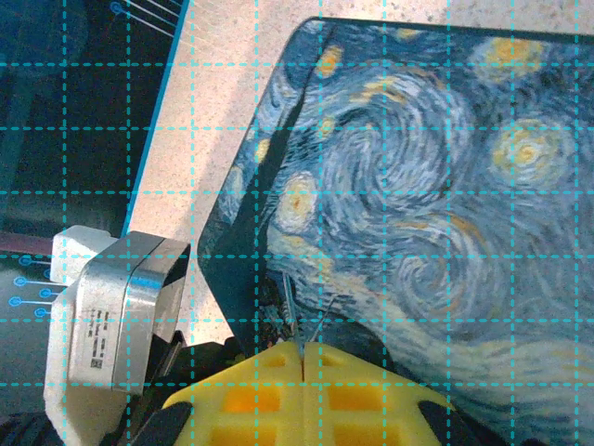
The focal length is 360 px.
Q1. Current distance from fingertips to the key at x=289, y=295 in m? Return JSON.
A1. {"answer_m": 0.037}

